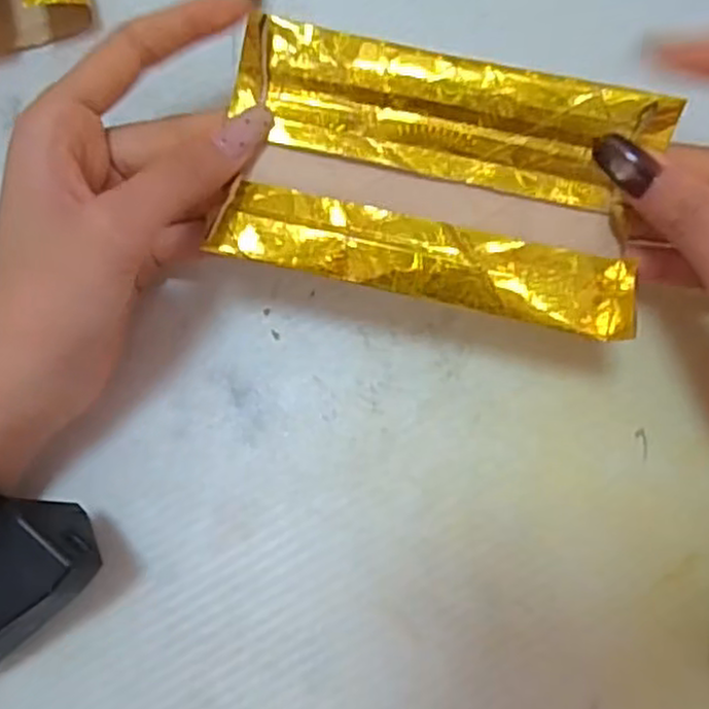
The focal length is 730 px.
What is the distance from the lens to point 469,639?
9.98 inches

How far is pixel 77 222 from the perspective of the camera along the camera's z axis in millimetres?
209

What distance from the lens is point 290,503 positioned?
0.869ft

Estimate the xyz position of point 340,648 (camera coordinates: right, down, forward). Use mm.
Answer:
(-6, 106, 254)

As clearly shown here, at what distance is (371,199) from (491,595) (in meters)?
0.142

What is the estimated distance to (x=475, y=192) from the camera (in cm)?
24.2

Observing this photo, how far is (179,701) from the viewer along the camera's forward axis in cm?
25.2

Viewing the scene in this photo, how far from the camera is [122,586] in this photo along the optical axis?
0.852 feet

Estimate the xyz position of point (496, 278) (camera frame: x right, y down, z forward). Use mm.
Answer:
(42, -22, 232)

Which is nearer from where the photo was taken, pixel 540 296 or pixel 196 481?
pixel 540 296

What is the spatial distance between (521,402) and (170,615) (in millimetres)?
150

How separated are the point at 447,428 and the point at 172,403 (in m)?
0.103

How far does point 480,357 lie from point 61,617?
0.183m

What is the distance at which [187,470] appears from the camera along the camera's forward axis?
0.266m

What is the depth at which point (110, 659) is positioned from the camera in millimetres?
254

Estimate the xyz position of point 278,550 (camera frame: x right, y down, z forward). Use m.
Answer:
(-0.029, 0.073, 0.263)

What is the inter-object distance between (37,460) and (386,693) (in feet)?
0.492

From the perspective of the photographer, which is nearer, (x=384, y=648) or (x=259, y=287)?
(x=384, y=648)

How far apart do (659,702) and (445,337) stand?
0.471ft

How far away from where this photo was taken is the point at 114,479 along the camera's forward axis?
0.265 m

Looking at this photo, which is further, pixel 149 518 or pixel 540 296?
pixel 149 518
